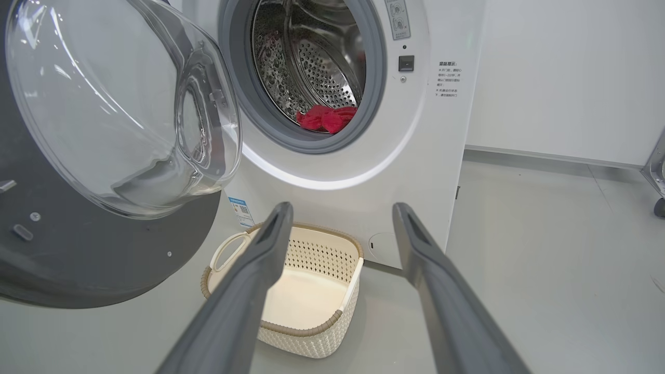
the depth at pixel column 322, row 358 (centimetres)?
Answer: I'd say 48.3 cm.
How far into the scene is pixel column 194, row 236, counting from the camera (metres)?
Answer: Estimated at 0.388 m.
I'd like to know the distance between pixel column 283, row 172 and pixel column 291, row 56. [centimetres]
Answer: roughly 42.6 cm
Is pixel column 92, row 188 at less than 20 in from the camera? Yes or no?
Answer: Yes
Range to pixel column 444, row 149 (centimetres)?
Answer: Depth: 39.0 cm.
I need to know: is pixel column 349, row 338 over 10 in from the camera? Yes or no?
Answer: Yes
